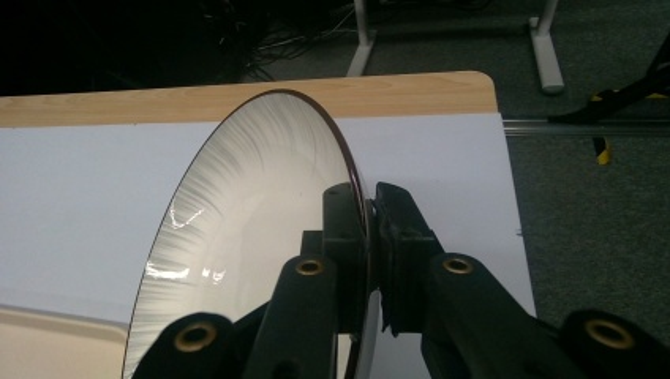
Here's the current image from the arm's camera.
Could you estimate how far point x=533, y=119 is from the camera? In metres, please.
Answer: 1.144 m
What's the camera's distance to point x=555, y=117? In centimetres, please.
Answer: 112.9 cm
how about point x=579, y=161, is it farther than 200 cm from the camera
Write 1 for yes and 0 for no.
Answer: 0
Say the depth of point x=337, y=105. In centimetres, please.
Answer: 38.8 cm
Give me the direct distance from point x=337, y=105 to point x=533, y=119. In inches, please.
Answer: 39.9 in
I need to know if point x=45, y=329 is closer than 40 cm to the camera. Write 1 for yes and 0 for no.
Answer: 1
